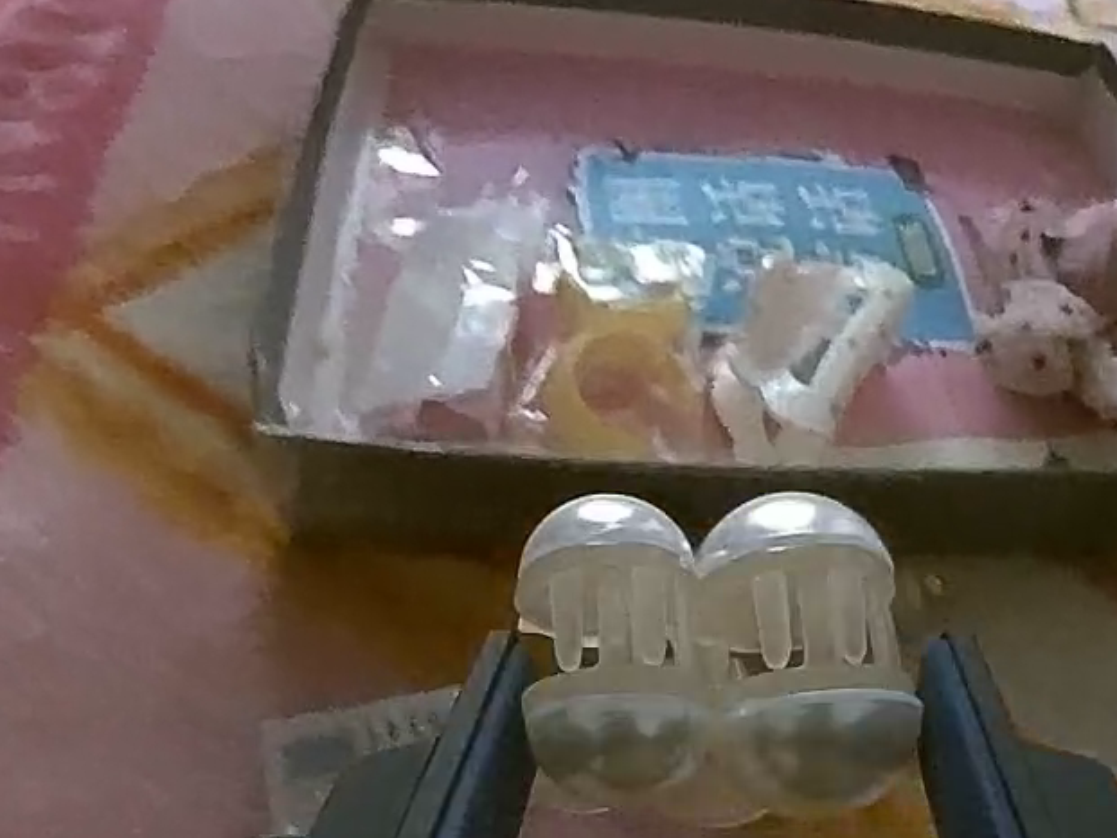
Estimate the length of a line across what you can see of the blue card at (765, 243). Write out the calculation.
Real span ≈ 12.1 cm
Edges: (582, 229), (952, 259)
Apparent span = sqrt((952 - 582)^2 + (259 - 229)^2) = 371 px
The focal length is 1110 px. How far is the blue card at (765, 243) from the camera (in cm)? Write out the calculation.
Depth = focal length * real span / apparent span = 1110 * 12.1 / 371 = 36.2 cm
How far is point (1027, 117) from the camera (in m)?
0.443
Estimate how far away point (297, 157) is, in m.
0.278
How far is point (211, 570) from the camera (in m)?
0.234
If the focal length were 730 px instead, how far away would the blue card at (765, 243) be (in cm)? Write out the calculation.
Depth = focal length * real span / apparent span = 730 * 12.1 / 371 = 23.8 cm
